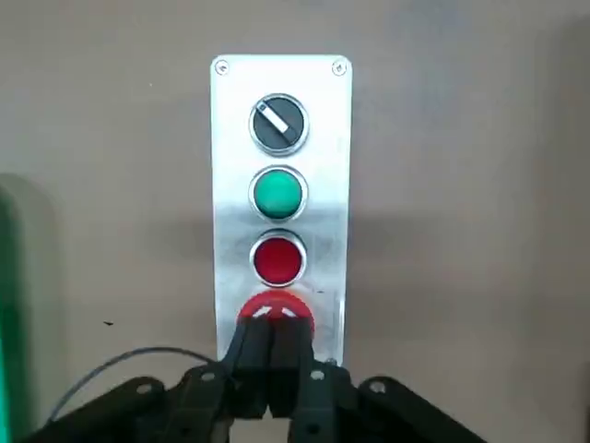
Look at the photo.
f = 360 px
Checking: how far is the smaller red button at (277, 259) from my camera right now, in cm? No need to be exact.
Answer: Approximately 18 cm.
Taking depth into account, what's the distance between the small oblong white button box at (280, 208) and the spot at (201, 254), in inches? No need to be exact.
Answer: The distance is about 4 in.
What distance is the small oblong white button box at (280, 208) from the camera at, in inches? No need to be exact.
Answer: About 7 in.
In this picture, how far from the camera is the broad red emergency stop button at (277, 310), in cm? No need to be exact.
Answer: The camera is 17 cm from the broad red emergency stop button at (277, 310).
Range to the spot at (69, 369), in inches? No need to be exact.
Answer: The spot at (69, 369) sits about 11 in away.
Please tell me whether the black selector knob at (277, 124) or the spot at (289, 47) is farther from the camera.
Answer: The spot at (289, 47) is the farther one.
